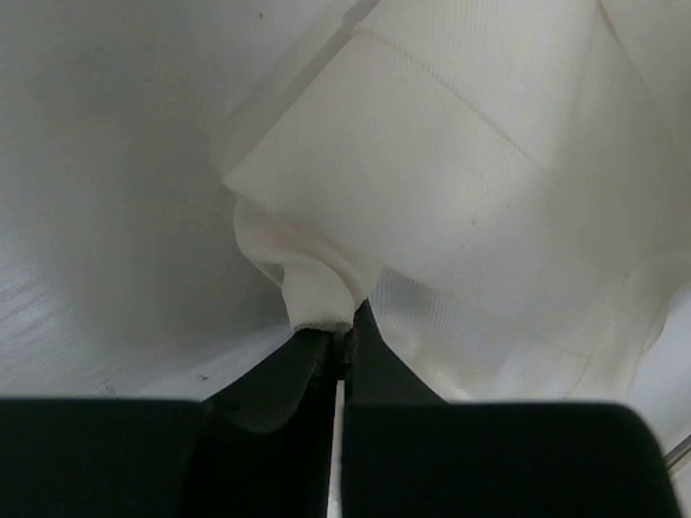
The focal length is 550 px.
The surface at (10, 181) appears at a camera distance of 10 centimeters.
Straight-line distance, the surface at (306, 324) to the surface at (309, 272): 2 centimeters.
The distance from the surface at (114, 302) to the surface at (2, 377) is 3 centimeters.
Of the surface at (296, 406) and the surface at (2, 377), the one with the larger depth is the surface at (2, 377).
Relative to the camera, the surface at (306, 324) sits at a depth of 12 centimeters.
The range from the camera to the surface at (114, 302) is 12 centimeters.
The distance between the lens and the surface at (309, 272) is 13 centimeters.
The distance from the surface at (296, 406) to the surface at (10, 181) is 7 centimeters.
